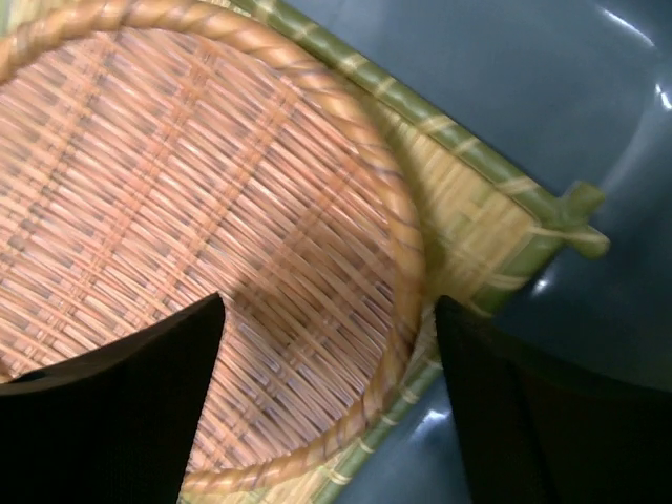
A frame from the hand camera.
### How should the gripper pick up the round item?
Grip the rim gently, without crushing it.

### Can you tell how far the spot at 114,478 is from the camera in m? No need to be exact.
0.08 m.

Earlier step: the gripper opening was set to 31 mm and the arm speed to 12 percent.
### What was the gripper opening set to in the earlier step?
The gripper opening was set to 31 mm.

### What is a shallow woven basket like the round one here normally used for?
It is normally used for holding, serving or draining food.

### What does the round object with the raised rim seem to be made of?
It seems to be made of thin woven strips of bamboo or a similar plant material.

